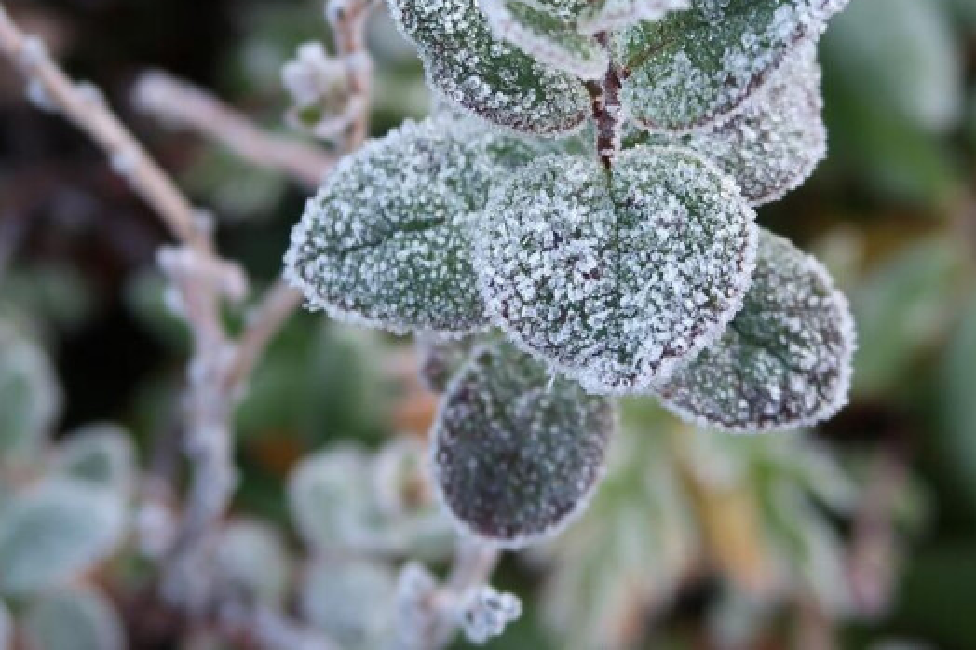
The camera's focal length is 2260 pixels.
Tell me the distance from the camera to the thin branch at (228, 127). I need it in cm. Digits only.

16.1

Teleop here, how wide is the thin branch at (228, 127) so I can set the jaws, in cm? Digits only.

0.3

